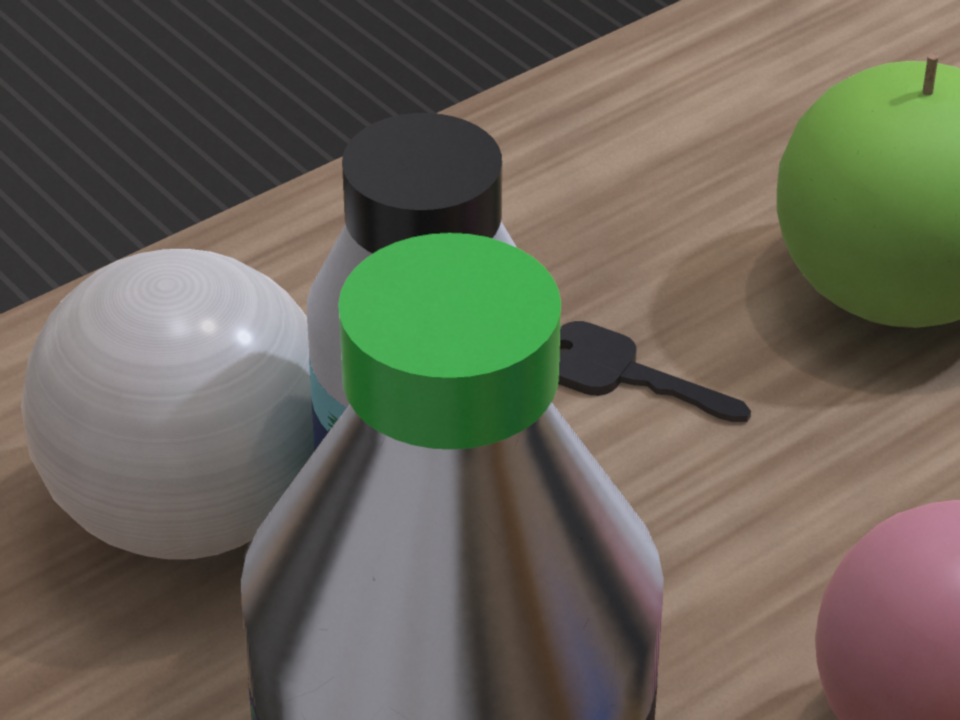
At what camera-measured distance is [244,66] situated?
7.427 feet

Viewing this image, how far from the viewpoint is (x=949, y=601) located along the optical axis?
1.515ft

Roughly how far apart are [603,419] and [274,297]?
0.10 m

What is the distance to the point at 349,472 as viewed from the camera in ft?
1.13

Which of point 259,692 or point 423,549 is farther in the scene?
point 259,692

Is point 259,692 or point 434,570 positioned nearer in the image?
point 434,570

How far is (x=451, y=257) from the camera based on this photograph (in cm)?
34.0

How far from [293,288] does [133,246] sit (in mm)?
1479

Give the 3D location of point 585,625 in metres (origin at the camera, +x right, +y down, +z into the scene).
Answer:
(0.015, 0.038, 0.349)

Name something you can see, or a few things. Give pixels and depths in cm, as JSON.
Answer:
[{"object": "ball", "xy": [171, 402], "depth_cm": 49.8}]

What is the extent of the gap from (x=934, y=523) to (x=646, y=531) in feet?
0.39

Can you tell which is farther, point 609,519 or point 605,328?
point 605,328

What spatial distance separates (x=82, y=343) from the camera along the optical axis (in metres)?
0.51

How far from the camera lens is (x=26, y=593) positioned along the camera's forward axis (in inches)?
21.09

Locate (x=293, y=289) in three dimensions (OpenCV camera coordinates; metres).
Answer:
(-0.046, -0.017, 0.612)

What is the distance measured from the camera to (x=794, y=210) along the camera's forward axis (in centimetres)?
58.0

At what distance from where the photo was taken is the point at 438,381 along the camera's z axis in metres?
0.32

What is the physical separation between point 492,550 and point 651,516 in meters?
0.22
